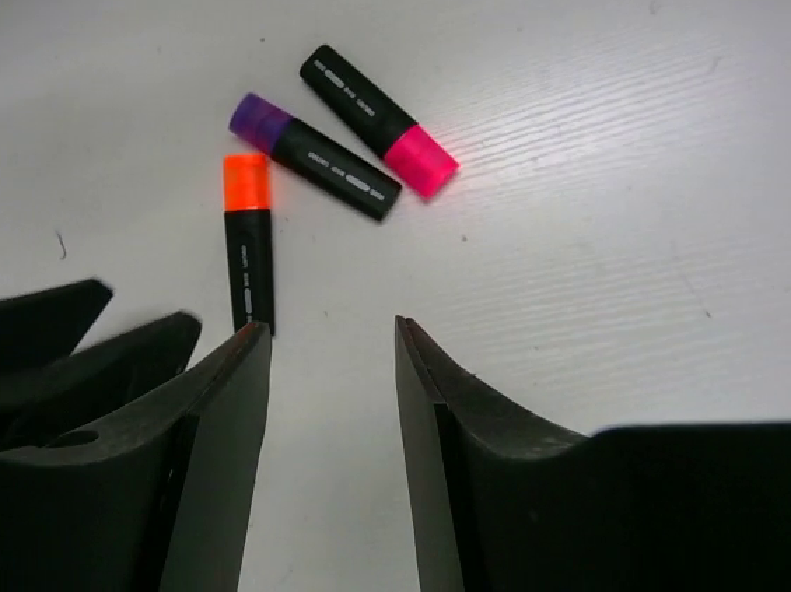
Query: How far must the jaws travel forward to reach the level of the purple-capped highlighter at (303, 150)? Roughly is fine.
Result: About 0.16 m along the axis.
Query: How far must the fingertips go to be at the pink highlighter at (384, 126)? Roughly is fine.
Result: Estimated at 0.17 m.
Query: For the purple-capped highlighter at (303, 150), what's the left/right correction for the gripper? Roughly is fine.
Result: Should be 0.02 m to the left.
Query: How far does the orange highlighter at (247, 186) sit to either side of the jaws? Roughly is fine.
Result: Approximately 0.05 m to the left.
